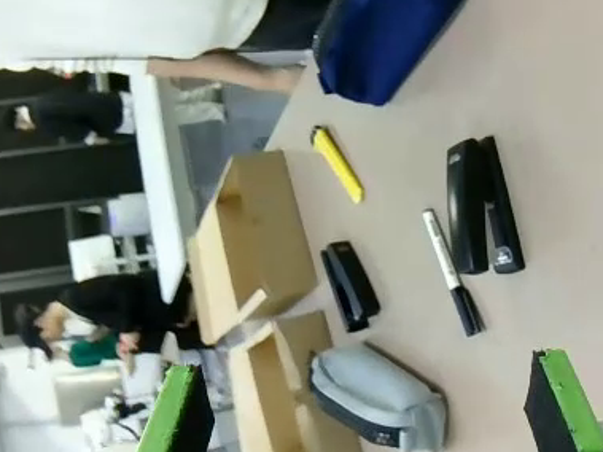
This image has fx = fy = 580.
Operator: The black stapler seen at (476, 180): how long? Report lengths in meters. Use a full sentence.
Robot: Tip to tip, the black stapler seen at (476, 180) measures about 0.102 m.
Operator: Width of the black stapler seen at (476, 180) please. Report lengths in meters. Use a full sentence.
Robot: The span of the black stapler seen at (476, 180) from edge to edge is 0.054 m.
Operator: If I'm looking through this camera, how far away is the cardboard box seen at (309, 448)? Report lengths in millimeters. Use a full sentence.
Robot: The cardboard box seen at (309, 448) sits 799 mm from the camera.
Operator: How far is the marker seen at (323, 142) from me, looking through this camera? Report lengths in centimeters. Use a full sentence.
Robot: The z-distance from the camera to the marker seen at (323, 142) is 78.3 cm.
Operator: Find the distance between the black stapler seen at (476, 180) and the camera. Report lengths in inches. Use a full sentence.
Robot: Seen from the camera, the black stapler seen at (476, 180) lies at a depth of 19.1 in.
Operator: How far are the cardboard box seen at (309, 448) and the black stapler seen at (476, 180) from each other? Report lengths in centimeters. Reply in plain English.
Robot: Straight-line distance, the cardboard box seen at (309, 448) to the black stapler seen at (476, 180): 50.2 cm.
